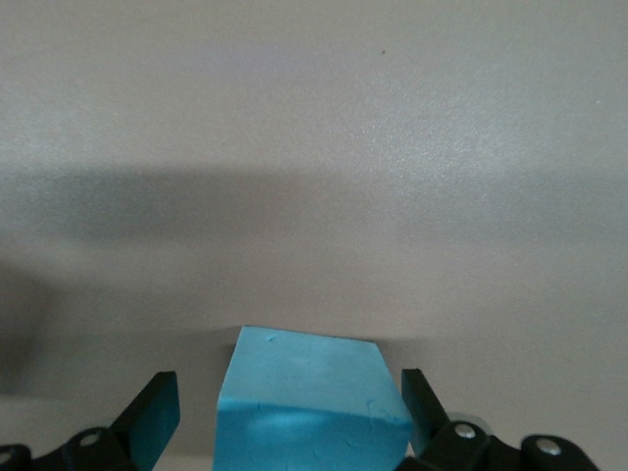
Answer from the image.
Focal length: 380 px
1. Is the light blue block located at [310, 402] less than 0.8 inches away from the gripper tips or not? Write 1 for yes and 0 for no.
0
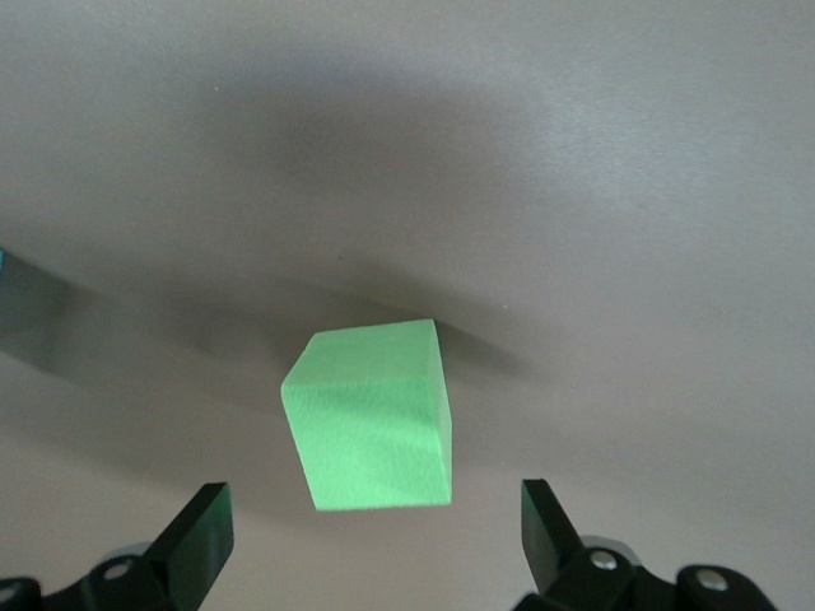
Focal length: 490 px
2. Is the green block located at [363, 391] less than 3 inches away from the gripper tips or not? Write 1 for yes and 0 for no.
1
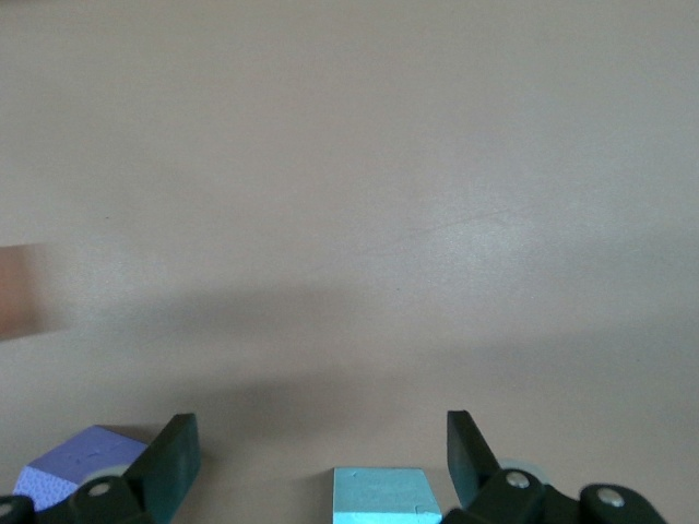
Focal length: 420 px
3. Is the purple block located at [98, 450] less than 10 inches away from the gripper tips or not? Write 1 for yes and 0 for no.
1
